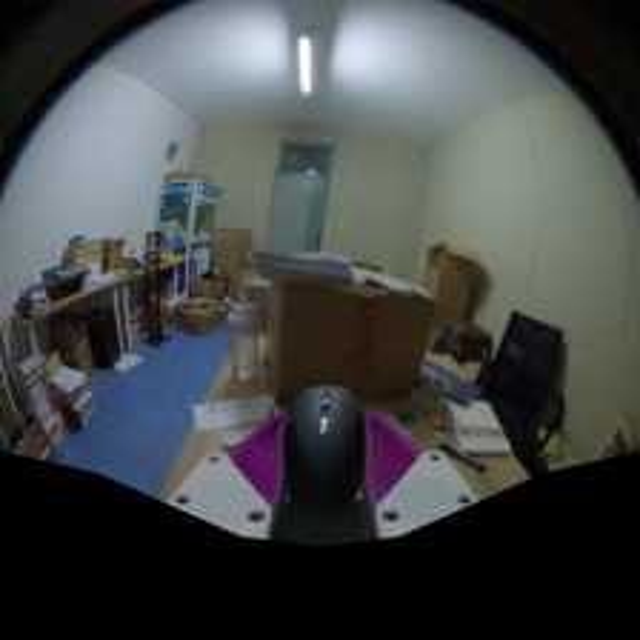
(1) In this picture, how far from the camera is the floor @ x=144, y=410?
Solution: 1.30 meters.
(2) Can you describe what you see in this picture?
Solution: A cluttered room with a blue floor, desks, cardboard boxes and a black chair, seen from behind a gripper with a dark computer mouse between its purple fingers.
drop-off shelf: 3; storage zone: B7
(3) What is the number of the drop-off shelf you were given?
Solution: The drop-off shelf is number 3.
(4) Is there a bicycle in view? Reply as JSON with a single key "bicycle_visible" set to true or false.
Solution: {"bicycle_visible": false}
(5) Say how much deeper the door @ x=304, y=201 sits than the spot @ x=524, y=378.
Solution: 2.44 meters.
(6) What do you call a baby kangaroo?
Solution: A joey
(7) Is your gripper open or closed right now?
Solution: It is partly open, with its fingers on either side of a dark computer mouse.
